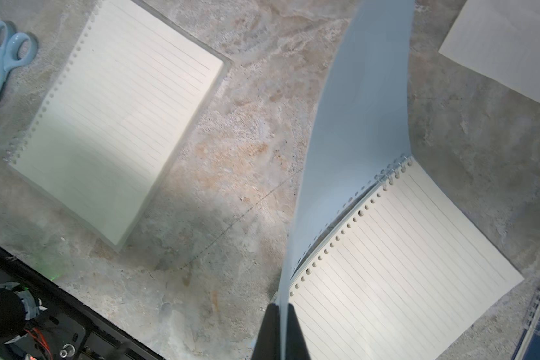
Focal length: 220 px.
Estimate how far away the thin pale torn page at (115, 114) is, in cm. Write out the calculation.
Real span ≈ 25.5 cm
Endpoints: (65, 205), (166, 24)
Apparent span = √((166 − 65)² + (205 − 24)²) = 207 px
Distance from the camera = focal length × real span / apparent span = 220 × 25.5 / 207 = 27.1 cm
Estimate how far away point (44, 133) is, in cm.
28.7
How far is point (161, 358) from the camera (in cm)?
27.9
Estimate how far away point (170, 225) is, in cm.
27.7
